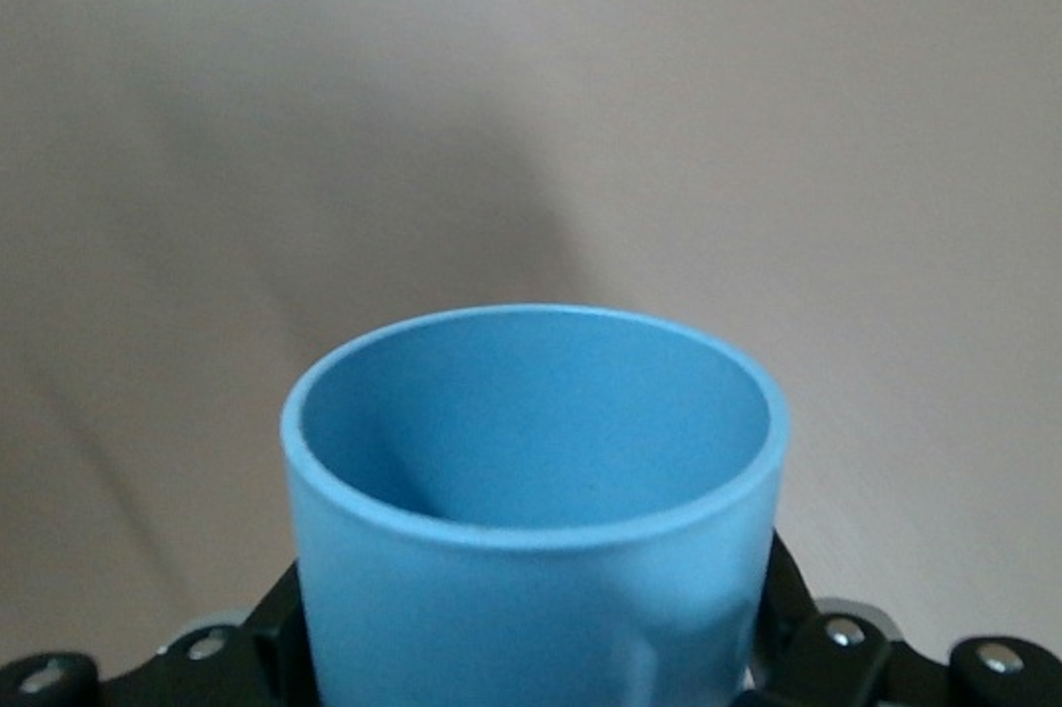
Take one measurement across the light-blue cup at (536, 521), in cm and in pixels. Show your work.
Actual span ≈ 7.2 cm
Edges: (294, 521), (771, 521)
Span in the image = 771 − 294 = 477 px
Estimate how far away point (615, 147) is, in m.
0.265
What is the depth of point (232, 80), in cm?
26.1
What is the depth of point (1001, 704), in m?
0.093
